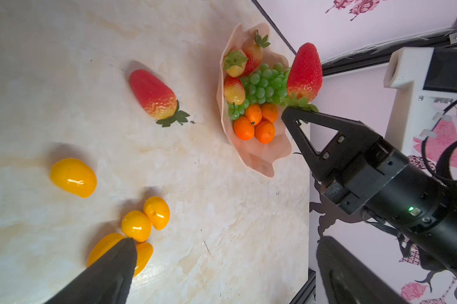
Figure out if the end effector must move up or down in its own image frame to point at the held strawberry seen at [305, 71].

The gripper should go up.

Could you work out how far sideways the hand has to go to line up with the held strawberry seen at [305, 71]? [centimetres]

For the held strawberry seen at [305, 71]: 8.3 cm to the right.

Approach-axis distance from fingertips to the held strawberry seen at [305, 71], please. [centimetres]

Around 14.3 cm to go.

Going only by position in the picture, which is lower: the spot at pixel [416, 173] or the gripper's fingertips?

In the picture, the gripper's fingertips appear lower than the spot at pixel [416, 173].

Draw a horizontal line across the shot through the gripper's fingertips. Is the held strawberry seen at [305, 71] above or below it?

In the shot, the held strawberry seen at [305, 71] is above the gripper's fingertips.

